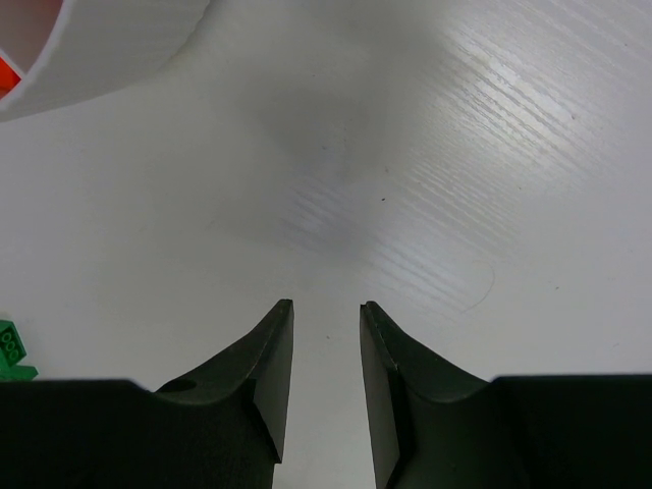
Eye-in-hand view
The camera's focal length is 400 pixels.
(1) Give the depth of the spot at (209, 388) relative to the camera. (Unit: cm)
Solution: approx. 7 cm
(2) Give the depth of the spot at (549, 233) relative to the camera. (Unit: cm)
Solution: approx. 19 cm
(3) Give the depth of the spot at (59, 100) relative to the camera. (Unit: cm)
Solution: approx. 11 cm
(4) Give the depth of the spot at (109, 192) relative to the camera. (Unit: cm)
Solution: approx. 21 cm
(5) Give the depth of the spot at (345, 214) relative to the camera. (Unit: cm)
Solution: approx. 20 cm
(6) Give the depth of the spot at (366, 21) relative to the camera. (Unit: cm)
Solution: approx. 16 cm
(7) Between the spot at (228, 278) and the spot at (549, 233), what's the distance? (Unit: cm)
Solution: approx. 17 cm
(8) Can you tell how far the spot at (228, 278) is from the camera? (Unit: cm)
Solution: approx. 23 cm
